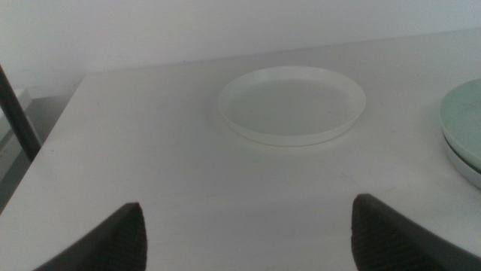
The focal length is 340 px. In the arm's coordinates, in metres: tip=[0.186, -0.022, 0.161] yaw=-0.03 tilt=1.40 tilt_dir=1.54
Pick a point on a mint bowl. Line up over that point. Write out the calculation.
Mint bowl: pixel (465, 120)
Spot straight below the gripper: below the image
Error right in the image ≈ 0.250 m
Error up in the image ≈ 0.250 m
Image right, in the arm's axes = (cos(yaw), sin(yaw)) = (cos(-0.03), sin(-0.03)) = (1.000, -0.030)
Image up, in the arm's axes = (-sin(yaw), cos(yaw)) = (0.030, 1.000)
Move = error right × image right + error up × image up = 0.250 × (1.000, -0.030) + 0.250 × (0.030, 1.000) = (0.258, 0.242) m
New position = tip + move = (0.186, -0.022) + (0.258, 0.242) = (0.444, 0.220) m
Distance to move = √(0.258² + 0.242²) = 0.354 m
Lined up before moving (within 0.02 m)? 0.354 ≥ 0.02, so no
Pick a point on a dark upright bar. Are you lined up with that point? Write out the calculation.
Dark upright bar: pixel (16, 113)
Spot straight below the gripper: below the image
Error right in the image ≈ -0.270 m
Error up in the image ≈ 0.276 m
Image right, in the arm's axes = (cos(yaw), sin(yaw)) = (cos(-0.03), sin(-0.03)) = (1.000, -0.030)
Image up, in the arm's axes = (-sin(yaw), cos(yaw)) = (0.030, 1.000)
Move = error right × image right + error up × image up = -0.270 × (1.000, -0.030) + 0.276 × (0.030, 1.000) = (-0.262, 0.284) m
New position = tip + move = (0.186, -0.022) + (-0.262, 0.284) = (-0.076, 0.262) m
Distance to move = √((-0.262)² + 0.284²) = 0.386 m
Lined up (within 0.02 m)? 0.386 ≥ 0.02, so no
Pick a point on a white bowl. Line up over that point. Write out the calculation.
White bowl: pixel (291, 105)
Spot straight below the gripper: below the image
Error right in the image ≈ 0.061 m
Error up in the image ≈ 0.320 m
Image right, in the arm's axes = (cos(yaw), sin(yaw)) = (cos(-0.03), sin(-0.03)) = (1.000, -0.030)
Image up, in the arm's axes = (-sin(yaw), cos(yaw)) = (0.030, 1.000)
Move = error right × image right + error up × image up = 0.061 × (1.000, -0.030) + 0.320 × (0.030, 1.000) = (0.071, 0.318) m
New position = tip + move = (0.186, -0.022) + (0.071, 0.318) = (0.257, 0.296) m
Distance to move = √(0.071² + 0.318²) = 0.326 m
Lined up before moving (within 0.02 m)? 0.326 ≥ 0.02, so no
